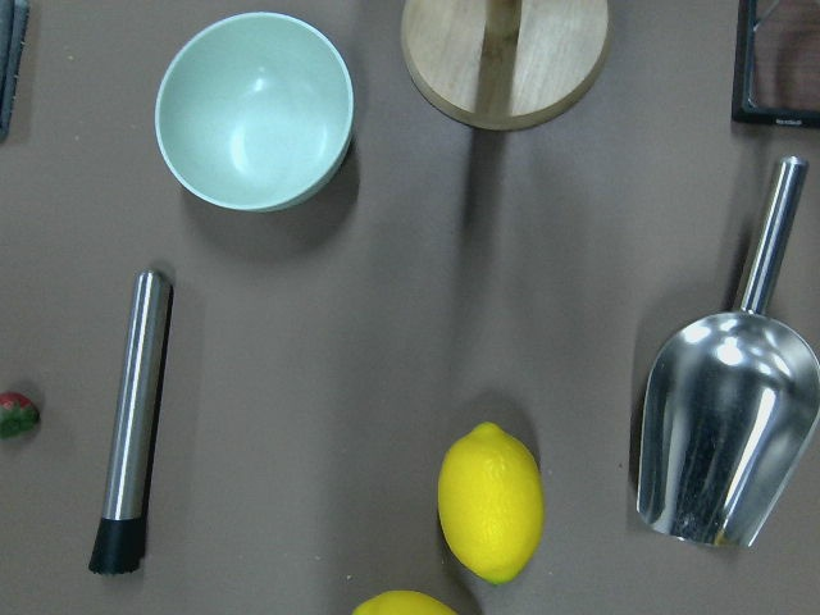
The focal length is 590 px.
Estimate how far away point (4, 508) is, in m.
0.433
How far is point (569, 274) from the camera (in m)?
0.407
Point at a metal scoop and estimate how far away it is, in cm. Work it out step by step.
Pixel: (733, 390)
Edges: (704, 542), (781, 160)
Apparent size = sqrt((781 - 704)**2 + (542 - 160)**2) = 390 px
Real size ~ 23.5 cm
Depth = focal length * real size / apparent size = 590 * 23.5 / 390 = 35.6 cm
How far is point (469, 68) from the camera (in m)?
0.422
